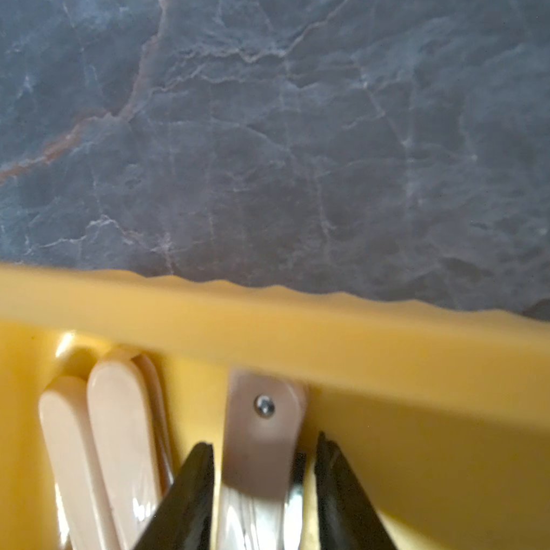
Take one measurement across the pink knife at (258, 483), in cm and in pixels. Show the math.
True span ≈ 1.7 cm
Opposite edges: (221, 480), (289, 487)
Apparent span = √((289 − 221)² + (487 − 480)²) = 68 px
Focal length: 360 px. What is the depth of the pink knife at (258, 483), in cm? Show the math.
Depth = focal length × true span ÷ apparent span = 360 × 1.7 ÷ 68 = 9.0 cm
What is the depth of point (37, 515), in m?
0.13
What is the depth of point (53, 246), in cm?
13.0
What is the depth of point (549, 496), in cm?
7.8
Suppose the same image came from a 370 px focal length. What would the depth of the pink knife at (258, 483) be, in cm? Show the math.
Depth = focal length × true span ÷ apparent span = 370 × 1.7 ÷ 68 = 9.2 cm
